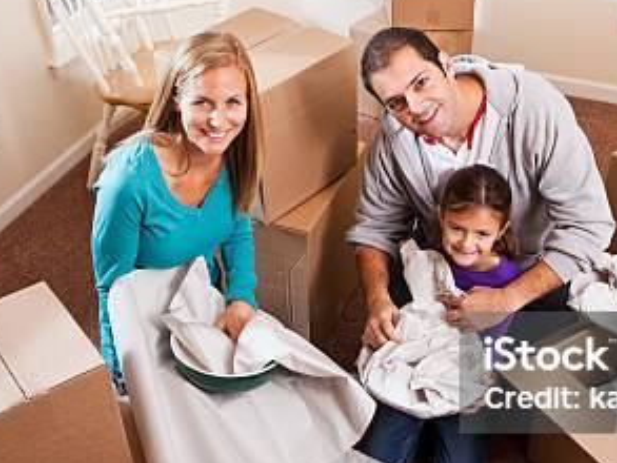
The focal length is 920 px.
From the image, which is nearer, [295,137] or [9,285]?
[295,137]

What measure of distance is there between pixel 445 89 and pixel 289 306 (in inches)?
28.6

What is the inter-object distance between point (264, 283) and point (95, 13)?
1.03m

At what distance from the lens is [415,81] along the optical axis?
181 cm

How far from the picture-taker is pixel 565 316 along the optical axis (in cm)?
204

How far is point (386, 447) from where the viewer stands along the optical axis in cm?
202

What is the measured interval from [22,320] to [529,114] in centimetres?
110

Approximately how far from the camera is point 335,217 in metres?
2.30

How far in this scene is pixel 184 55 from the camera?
5.72 feet

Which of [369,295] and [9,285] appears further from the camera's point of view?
[9,285]

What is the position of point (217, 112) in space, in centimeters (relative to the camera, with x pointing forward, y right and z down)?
(172, -17, -22)

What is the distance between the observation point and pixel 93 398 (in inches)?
60.0

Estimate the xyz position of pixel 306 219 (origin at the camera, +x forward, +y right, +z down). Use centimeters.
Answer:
(215, 0, -3)

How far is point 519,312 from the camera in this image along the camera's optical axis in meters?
2.03

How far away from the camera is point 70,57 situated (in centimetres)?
305

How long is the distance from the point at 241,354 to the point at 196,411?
0.44 feet

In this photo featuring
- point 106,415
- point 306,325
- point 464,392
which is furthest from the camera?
point 306,325

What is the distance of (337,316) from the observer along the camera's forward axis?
8.28 feet

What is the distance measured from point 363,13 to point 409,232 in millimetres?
1907

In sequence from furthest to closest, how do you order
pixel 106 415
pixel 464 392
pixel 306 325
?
pixel 306 325 > pixel 464 392 > pixel 106 415

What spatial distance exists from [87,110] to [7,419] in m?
1.98

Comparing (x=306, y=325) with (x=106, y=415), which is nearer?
(x=106, y=415)

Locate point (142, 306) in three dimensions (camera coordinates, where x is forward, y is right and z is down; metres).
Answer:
(1.82, -0.33, 0.15)
